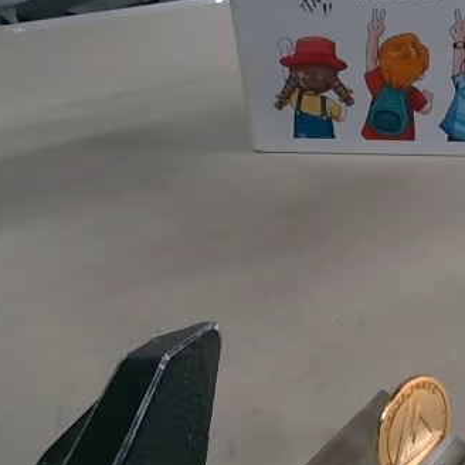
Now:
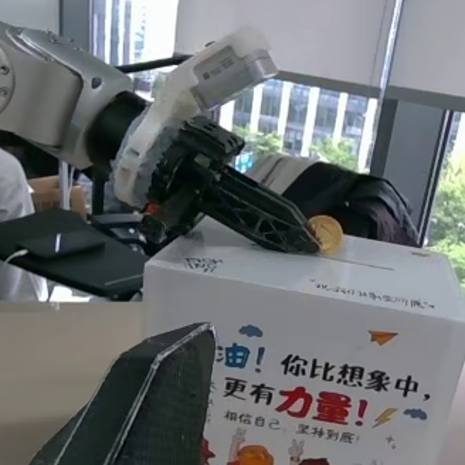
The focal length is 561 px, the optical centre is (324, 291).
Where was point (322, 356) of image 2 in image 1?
out of view
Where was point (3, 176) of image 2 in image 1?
out of view
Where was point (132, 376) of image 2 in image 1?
on the gripper
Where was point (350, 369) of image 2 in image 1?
out of view
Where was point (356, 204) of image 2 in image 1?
out of view
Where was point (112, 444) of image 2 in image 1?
on the gripper
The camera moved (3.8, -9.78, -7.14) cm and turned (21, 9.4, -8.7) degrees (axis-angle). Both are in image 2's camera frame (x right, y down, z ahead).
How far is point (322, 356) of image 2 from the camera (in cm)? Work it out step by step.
Same point in image 1: out of view, so can't triangulate
Depth ~ 29.3 cm
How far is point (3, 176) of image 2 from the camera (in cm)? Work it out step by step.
Same point in image 1: out of view, so can't triangulate
Depth ~ 100.7 cm
